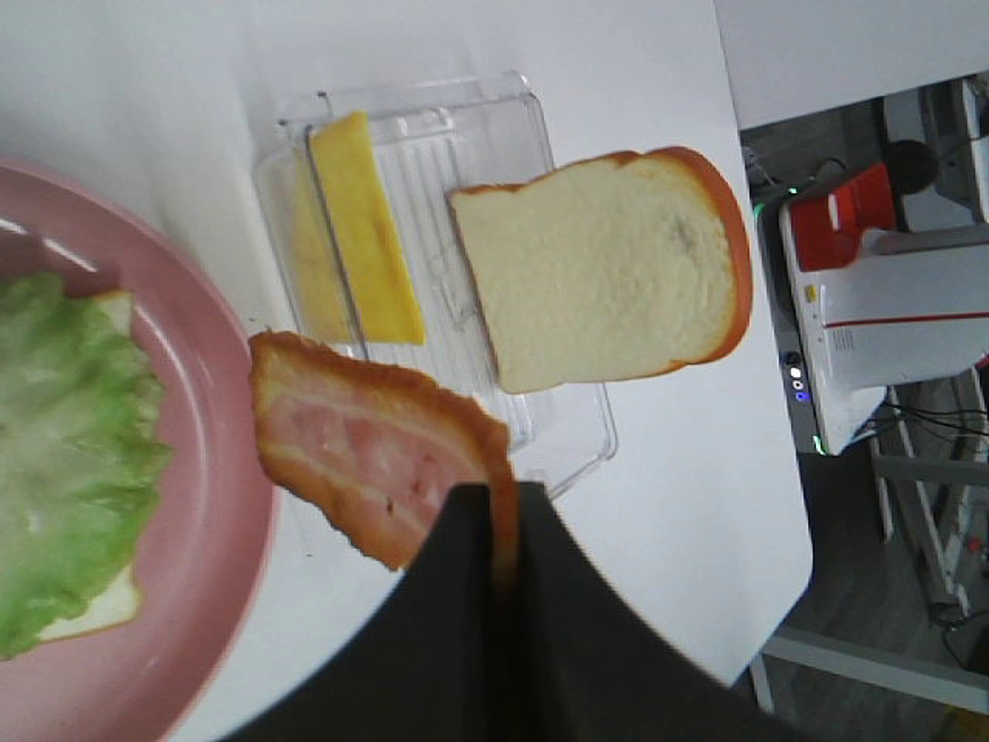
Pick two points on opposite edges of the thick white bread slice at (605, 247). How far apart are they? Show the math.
Actual span ≈ 9.8 cm
Opposite edges: (584, 160), (636, 375)
Span in pixels = √((636 - 584)² + (375 - 160)²) = 221 px
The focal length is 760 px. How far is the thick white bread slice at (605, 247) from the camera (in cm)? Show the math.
Depth = focal length × actual span / span in pixels = 760 × 9.8 / 221 = 33.7 cm
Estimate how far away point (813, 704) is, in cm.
240.5
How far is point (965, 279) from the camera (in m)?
1.529
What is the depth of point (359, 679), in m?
0.068
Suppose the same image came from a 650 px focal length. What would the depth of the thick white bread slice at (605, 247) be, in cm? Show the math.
Depth = focal length × actual span / span in pixels = 650 × 9.8 / 221 = 28.8 cm
